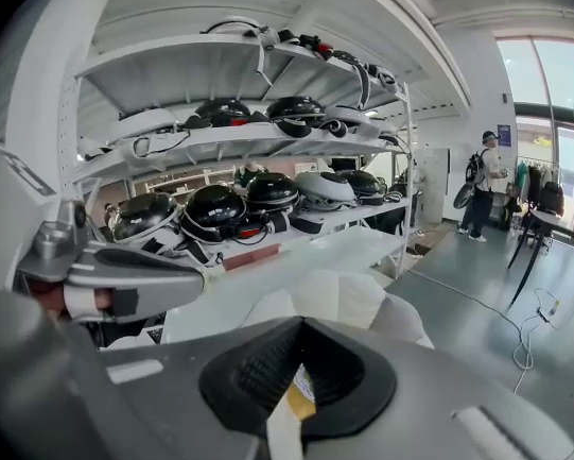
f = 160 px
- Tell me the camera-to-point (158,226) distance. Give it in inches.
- 21.0 inches
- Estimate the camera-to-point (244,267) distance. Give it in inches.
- 49.4 inches
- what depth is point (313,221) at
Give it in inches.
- 26.0 inches
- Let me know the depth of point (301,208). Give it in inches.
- 38.7 inches
